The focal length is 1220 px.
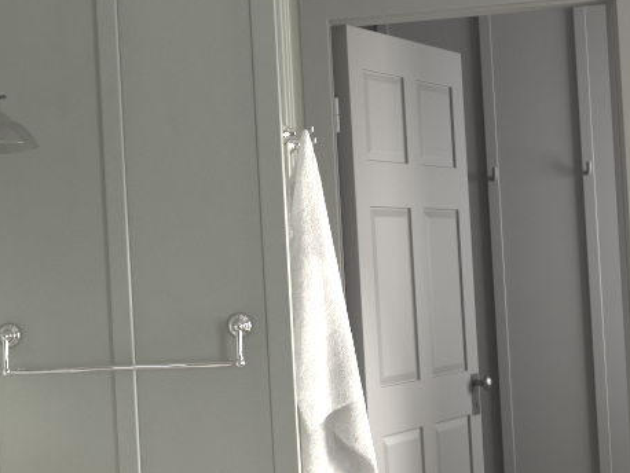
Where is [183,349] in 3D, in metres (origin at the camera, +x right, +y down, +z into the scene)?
(-0.30, 0.26, 2.79)

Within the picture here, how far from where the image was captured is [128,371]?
9.11ft

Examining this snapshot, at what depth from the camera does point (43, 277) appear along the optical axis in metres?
2.80

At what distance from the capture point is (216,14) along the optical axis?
9.23ft

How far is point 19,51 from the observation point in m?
2.82

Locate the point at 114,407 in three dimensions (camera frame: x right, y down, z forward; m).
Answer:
(-0.46, 0.40, 2.79)

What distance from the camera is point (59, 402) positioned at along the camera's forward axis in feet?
9.17

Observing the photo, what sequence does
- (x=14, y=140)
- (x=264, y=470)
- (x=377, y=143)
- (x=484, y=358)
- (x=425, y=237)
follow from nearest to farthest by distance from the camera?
(x=14, y=140)
(x=264, y=470)
(x=377, y=143)
(x=425, y=237)
(x=484, y=358)

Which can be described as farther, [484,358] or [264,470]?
[484,358]

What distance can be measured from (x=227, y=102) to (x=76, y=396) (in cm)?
77

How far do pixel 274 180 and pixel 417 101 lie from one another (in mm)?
1574

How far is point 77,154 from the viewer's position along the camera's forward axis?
281cm

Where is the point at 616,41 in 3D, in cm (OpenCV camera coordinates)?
(88, -57, 381)

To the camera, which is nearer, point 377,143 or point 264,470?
point 264,470

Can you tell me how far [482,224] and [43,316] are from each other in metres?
2.66

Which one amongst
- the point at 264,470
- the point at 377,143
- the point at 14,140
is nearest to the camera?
the point at 14,140

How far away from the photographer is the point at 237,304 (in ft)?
9.16

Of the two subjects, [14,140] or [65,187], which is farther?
[65,187]

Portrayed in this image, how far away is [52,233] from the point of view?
281 cm

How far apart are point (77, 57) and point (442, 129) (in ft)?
6.13

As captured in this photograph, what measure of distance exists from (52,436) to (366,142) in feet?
5.17

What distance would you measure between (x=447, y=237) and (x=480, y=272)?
76 centimetres

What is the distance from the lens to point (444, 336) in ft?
14.2
